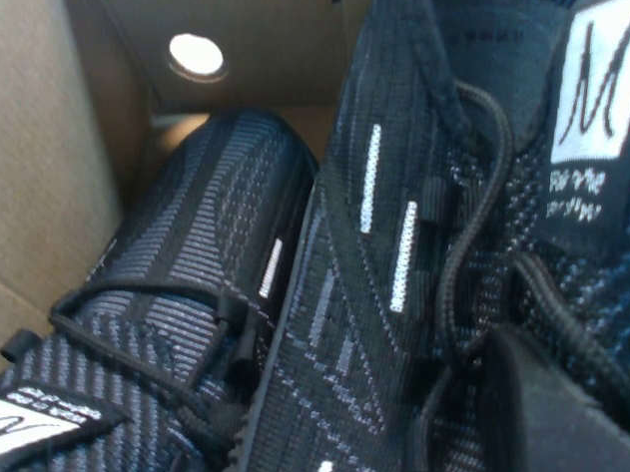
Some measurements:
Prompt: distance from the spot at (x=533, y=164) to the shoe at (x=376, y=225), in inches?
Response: 1.4 in.

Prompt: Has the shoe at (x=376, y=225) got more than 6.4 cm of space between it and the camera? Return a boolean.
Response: True

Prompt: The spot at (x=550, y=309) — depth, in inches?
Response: 4.1 in.

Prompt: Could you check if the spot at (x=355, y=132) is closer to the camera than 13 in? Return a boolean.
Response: True

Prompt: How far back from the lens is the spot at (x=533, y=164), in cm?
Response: 12.5 cm.

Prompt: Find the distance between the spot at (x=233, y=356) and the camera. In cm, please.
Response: 17.8 cm.

